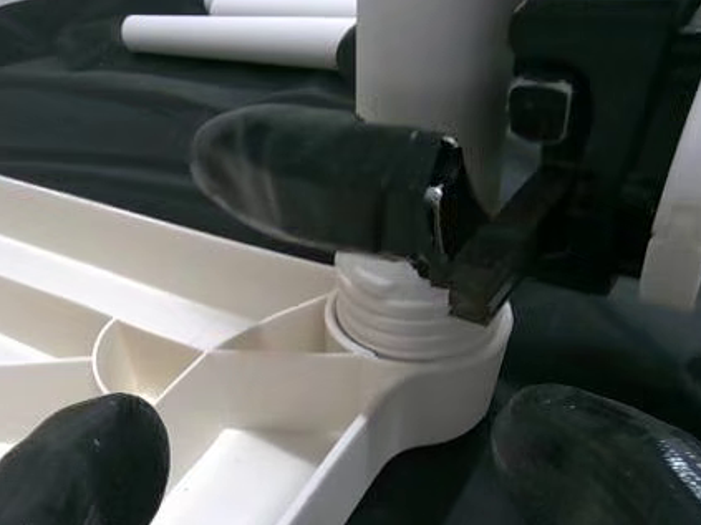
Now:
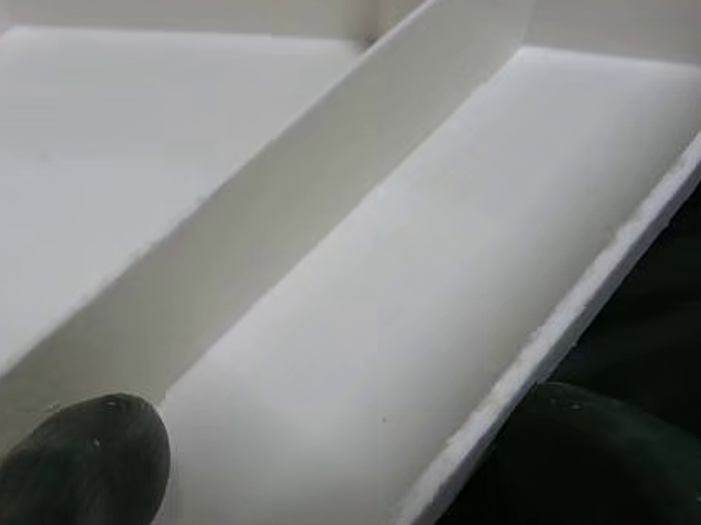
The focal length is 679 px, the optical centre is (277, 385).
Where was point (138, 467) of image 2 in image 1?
on the gripper
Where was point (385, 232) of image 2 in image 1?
out of view
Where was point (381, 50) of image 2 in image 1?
hidden
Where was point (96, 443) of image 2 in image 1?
on the gripper
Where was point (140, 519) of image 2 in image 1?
on the gripper
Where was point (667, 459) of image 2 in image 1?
on the gripper
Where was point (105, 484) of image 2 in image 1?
on the gripper
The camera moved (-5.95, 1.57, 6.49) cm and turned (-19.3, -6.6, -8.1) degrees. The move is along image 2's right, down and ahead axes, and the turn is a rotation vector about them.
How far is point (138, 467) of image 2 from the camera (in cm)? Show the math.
Same point in image 1: it moves with the camera, so can't triangulate
Depth ≈ 8.7 cm
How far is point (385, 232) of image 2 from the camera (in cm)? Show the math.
Same point in image 1: out of view, so can't triangulate
Depth ≈ 14.6 cm
